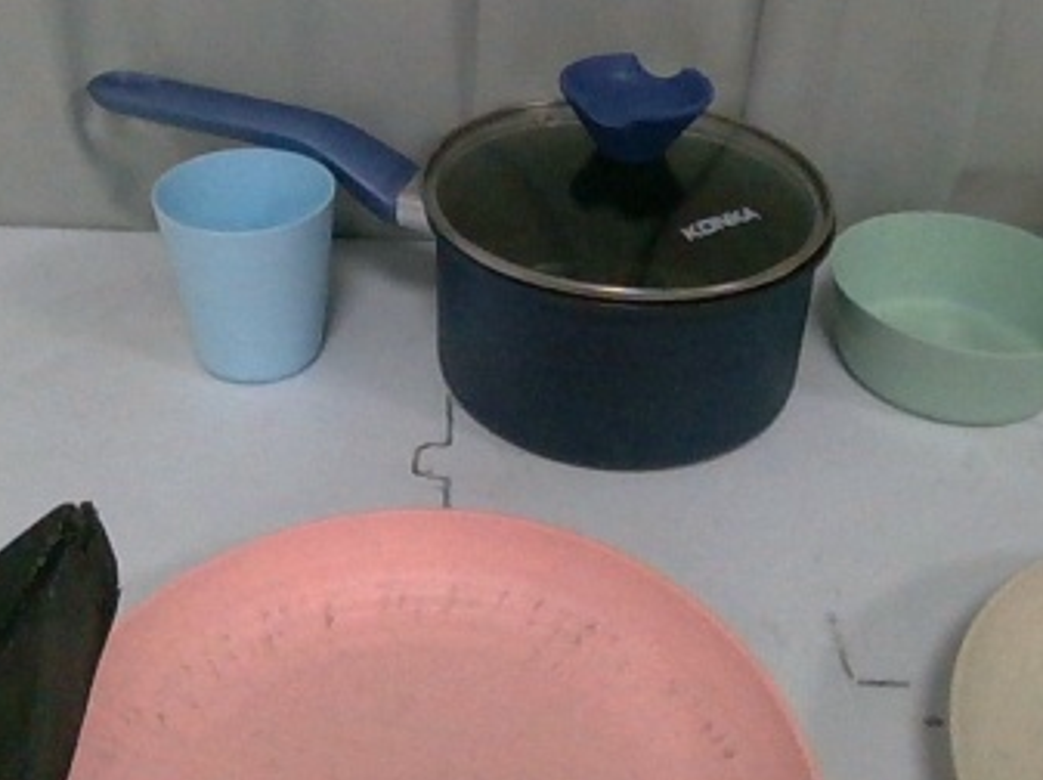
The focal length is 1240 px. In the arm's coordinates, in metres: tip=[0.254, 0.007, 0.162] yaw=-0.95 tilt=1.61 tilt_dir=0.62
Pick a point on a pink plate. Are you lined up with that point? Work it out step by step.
Pink plate: pixel (391, 747)
Spot straight below the gripper: below the image
Offset right in the image: about -0.027 m
Offset up in the image: about 0.190 m
Image right, in the arm's axes = (cos(yaw), sin(yaw)) = (cos(-0.95), sin(-0.95)) = (0.582, -0.813)
Image up, in the arm's axes = (-sin(yaw), cos(yaw)) = (0.813, 0.582)
Move = offset right * image right + offset up * image up = -0.027 * (0.582, -0.813) + 0.190 * (0.813, 0.582) = (0.139, 0.133) m
New position = tip + move = (0.254, 0.007) + (0.139, 0.133) = (0.393, 0.140) m
Length of the move = sqrt(0.139^2 + 0.133^2) = 0.192 m
Lined up (within 0.02 m)? 0.192 >= 0.02, so no
